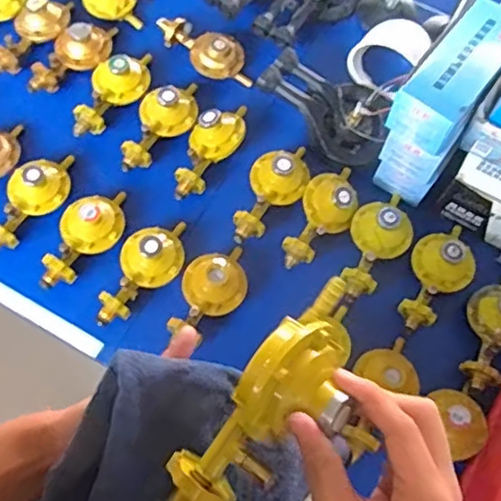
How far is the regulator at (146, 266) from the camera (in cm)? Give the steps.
Edges: (98, 299), (186, 225)
Physical size ~ 15.3 cm
Apparent size = sqrt((186 - 98)**2 + (299 - 225)**2) = 115 px
Focal length ~ 610 px
Distance from the camera = focal length * physical size / apparent size = 610 * 15.3 / 115 = 81.2 cm
